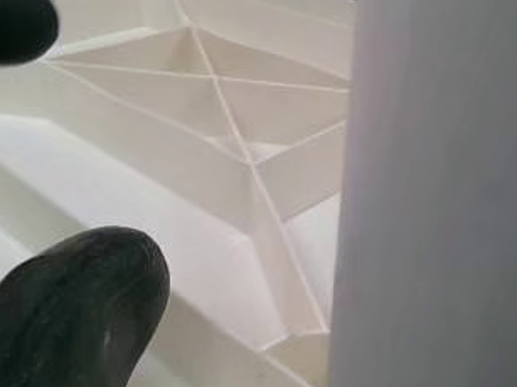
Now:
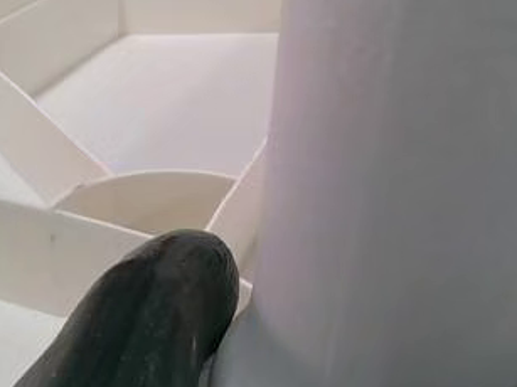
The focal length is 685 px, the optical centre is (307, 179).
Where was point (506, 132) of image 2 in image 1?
out of view
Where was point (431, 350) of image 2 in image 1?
out of view
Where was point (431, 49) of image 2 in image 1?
out of view
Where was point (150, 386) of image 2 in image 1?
on the gripper
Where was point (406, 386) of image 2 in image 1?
out of view
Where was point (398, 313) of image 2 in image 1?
out of view
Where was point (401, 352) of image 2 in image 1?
out of view
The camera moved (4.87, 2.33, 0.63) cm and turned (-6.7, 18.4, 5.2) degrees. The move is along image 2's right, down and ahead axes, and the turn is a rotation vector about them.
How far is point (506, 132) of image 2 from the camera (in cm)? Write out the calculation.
Same point in image 1: out of view, so can't triangulate
Estimated depth: about 5.6 cm
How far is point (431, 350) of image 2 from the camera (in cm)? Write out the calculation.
Same point in image 1: out of view, so can't triangulate
Estimated depth: about 6.3 cm
